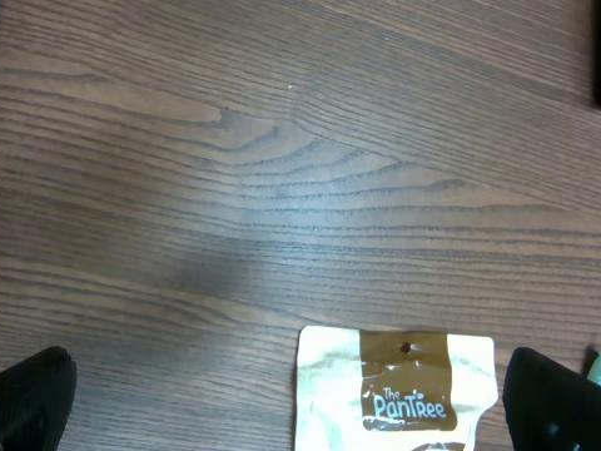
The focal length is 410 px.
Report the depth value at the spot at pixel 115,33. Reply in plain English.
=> I'd estimate 25.0 cm.
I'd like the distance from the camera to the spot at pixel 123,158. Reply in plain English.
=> The spot at pixel 123,158 sits about 25.2 cm away.
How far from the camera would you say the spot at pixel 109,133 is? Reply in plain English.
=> Approximately 25.0 cm.
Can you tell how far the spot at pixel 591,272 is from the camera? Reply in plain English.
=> That's 34.3 cm.
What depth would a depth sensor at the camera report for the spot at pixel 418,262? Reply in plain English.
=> The depth is 30.4 cm.
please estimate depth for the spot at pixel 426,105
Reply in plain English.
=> 30.4 cm, roughly.
